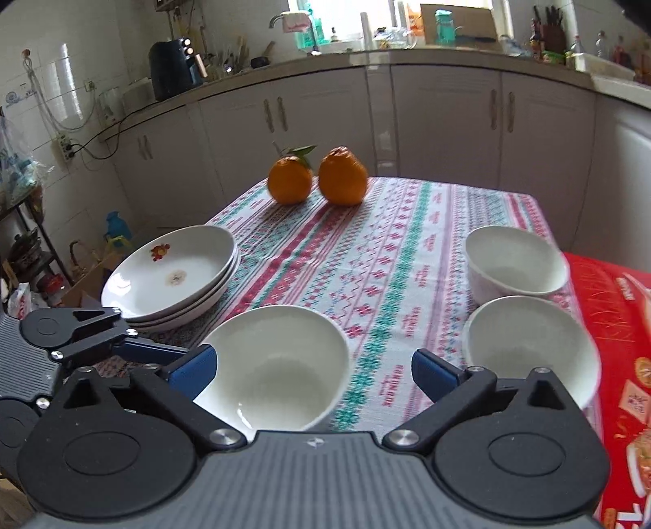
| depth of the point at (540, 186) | 83.1 centimeters |
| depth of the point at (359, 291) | 31.0 centimeters |
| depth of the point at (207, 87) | 102.1 centimeters |
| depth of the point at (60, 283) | 108.1 centimeters |
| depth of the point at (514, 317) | 19.6 centimeters |
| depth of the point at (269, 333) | 23.2 centimeters |
